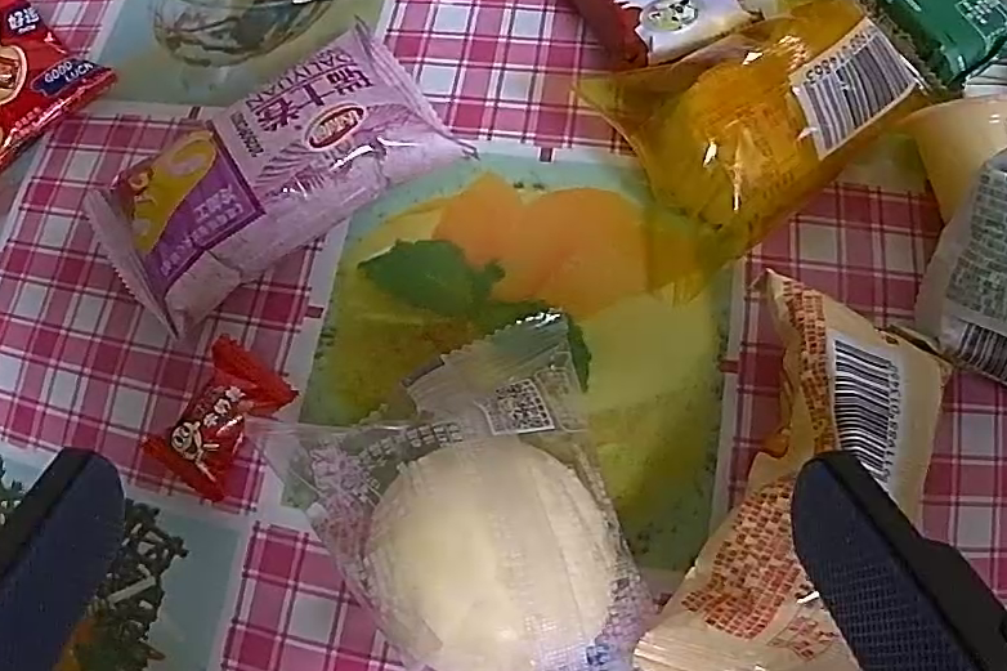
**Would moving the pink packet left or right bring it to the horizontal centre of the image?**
Right

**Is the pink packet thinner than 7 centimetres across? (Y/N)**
Y

